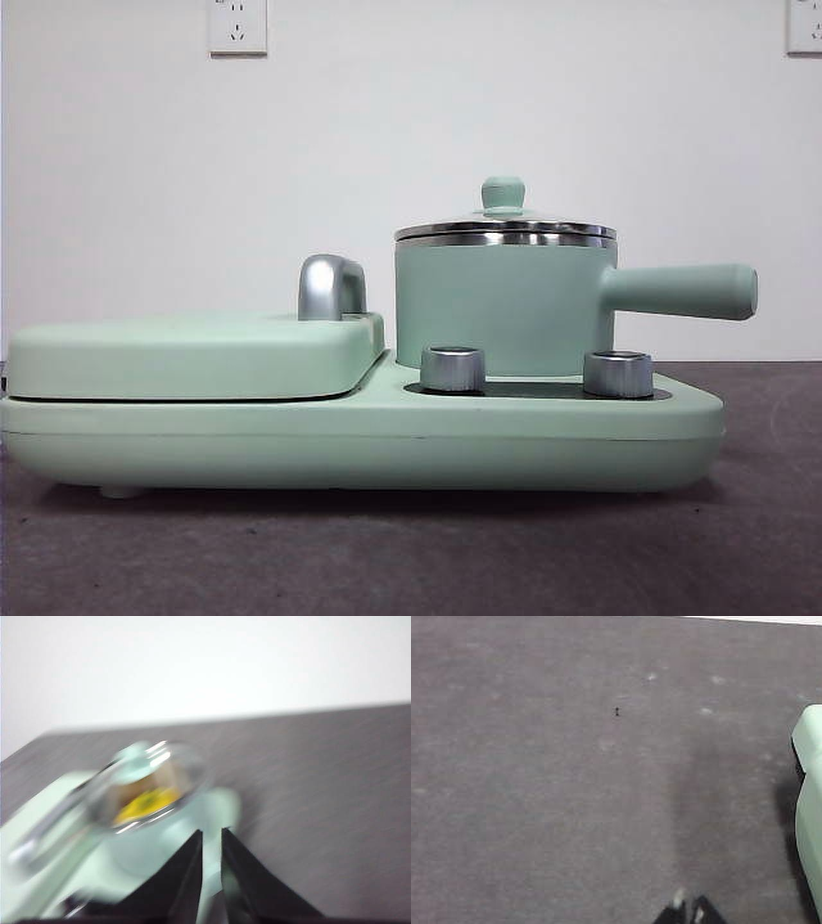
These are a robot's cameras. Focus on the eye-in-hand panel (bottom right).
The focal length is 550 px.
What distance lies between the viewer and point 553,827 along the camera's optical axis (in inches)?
12.99

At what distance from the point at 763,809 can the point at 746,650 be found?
0.293m

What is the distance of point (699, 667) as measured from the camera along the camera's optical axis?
544 millimetres

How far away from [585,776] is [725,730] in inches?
5.05

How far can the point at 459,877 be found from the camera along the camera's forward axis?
11.62 inches

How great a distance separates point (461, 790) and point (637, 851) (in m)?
0.122

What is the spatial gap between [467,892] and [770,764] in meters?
0.224

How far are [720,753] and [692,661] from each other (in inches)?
7.10

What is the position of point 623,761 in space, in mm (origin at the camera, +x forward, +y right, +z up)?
(394, 5, 6)

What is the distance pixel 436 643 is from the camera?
22.47 inches

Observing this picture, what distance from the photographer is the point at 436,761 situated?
38.8cm

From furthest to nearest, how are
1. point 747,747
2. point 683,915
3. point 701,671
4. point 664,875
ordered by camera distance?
point 701,671 → point 747,747 → point 664,875 → point 683,915

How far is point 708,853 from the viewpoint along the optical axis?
311mm

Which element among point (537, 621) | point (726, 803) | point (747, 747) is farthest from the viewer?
point (537, 621)

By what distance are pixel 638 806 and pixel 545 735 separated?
0.110 metres

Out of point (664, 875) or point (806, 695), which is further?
point (806, 695)

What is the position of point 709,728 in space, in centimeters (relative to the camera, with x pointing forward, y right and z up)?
(43.8, 7.5, 3.4)

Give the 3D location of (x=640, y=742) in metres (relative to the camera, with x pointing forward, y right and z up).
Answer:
(0.416, 0.018, 0.021)

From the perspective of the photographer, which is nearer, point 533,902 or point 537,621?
point 533,902

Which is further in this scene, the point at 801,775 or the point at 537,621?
the point at 537,621

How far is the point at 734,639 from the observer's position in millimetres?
620

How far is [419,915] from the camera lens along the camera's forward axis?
274mm

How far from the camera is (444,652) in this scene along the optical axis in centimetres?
54.9
